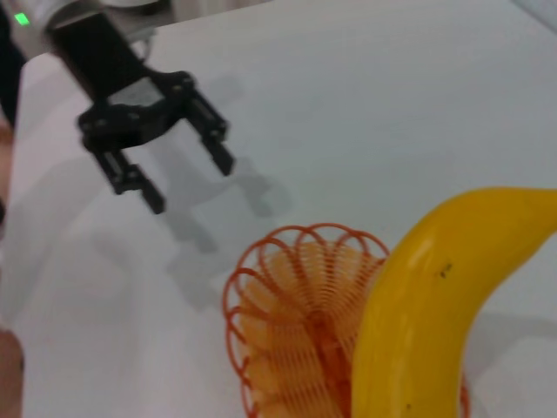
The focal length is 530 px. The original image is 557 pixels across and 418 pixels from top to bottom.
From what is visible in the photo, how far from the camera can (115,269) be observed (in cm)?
42.6

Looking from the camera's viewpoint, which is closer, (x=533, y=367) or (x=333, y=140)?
(x=533, y=367)

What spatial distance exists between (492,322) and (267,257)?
0.159 metres

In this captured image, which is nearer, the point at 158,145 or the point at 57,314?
the point at 57,314

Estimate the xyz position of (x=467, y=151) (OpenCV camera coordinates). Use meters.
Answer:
(0.166, -0.052, 0.478)

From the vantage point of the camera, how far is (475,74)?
55.9 centimetres

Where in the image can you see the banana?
(418,323)

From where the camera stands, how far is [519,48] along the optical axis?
1.923 feet

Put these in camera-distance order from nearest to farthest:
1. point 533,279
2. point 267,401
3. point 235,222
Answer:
point 267,401 < point 533,279 < point 235,222

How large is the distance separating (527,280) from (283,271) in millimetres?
174

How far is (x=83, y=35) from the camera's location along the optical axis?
14.13 inches

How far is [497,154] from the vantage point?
472 millimetres

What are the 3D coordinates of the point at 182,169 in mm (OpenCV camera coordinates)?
(-97, -39, 503)

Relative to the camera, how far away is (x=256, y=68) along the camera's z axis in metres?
0.613

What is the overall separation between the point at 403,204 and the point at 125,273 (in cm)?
23.4

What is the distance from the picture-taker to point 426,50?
603mm

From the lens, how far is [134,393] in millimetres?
350

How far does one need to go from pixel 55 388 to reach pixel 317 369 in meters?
0.177

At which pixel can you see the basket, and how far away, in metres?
(291, 323), 0.360 metres
